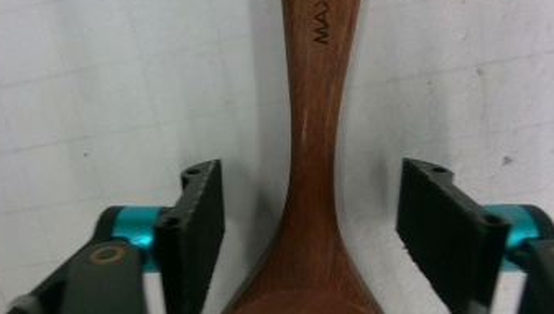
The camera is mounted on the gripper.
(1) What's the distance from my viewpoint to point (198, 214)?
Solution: roughly 7.2 cm
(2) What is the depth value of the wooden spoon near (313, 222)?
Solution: roughly 9.7 cm
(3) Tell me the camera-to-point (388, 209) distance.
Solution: roughly 11.0 cm
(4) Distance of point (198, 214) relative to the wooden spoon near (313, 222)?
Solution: roughly 3.6 cm
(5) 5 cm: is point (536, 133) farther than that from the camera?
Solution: yes
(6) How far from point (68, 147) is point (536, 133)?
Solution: roughly 14.1 cm
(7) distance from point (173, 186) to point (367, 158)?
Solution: roughly 6.0 cm
